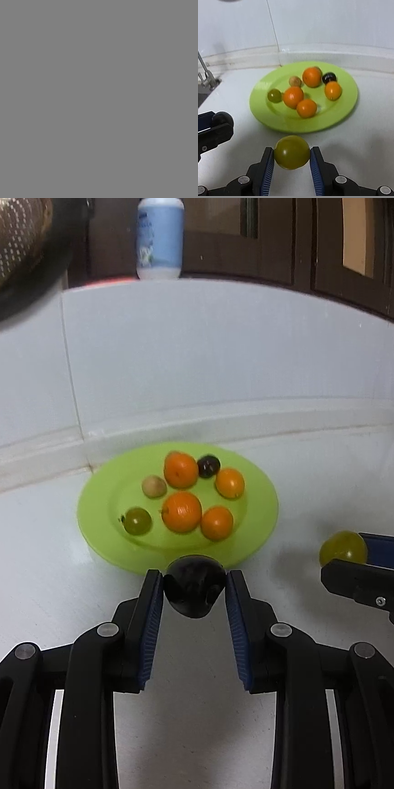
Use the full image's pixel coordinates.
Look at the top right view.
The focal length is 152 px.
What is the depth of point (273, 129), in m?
0.242
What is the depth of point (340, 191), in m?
0.068
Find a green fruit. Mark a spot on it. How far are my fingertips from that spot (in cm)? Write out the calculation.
Where the fingertips would meet: at (292, 152), depth ≈ 12.9 cm
Green fruit: at (292, 152), depth ≈ 11.0 cm
Ahead = object depth - fingertip depth = 11.0 - 12.9 = -1.9 cm
Right of the fingertips ≈ -0.1 cm
Down from the fingertips ≈ -0.5 cm
Total distance = √(ahead² + right² + down²) = √((-1.9)² + (-0.1)² + (-0.5)²) = 2.0 cm
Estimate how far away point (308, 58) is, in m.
0.375
